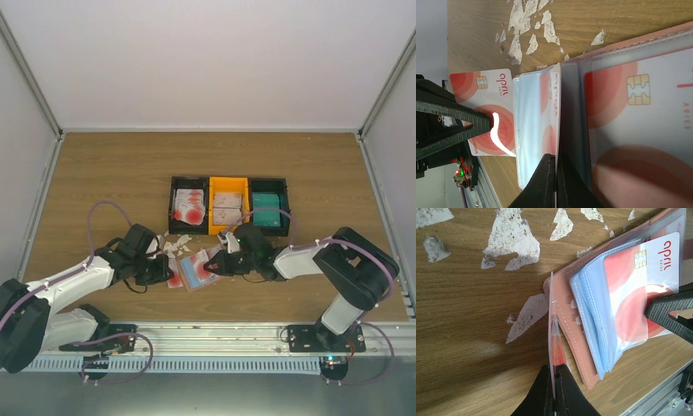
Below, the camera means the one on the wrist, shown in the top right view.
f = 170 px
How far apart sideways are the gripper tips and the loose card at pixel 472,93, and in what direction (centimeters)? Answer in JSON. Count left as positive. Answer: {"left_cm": 7.5}
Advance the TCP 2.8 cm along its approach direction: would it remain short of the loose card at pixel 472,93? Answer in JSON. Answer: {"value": true}
